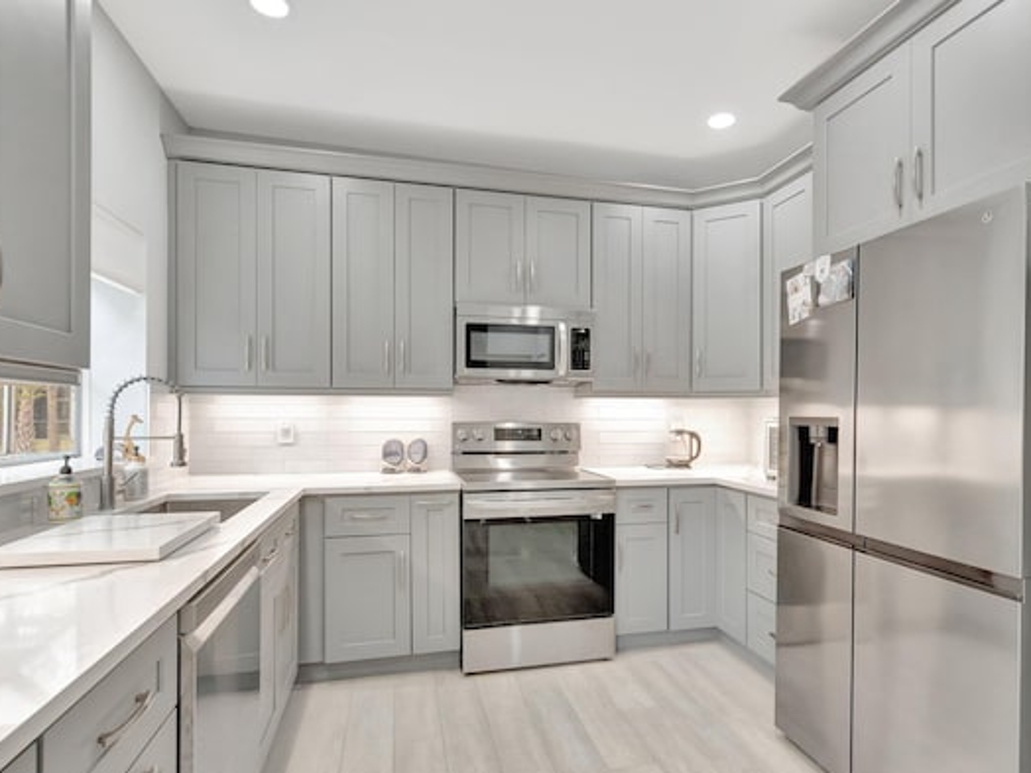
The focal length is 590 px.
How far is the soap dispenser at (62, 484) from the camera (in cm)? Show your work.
Endpoints: (66, 455), (66, 521)
Physical size ≈ 19.3 cm
Size in the image = 521 - 455 = 66 px
Distance = focal length · physical size / size in the image = 590 · 19.3 / 66 = 172.5 cm
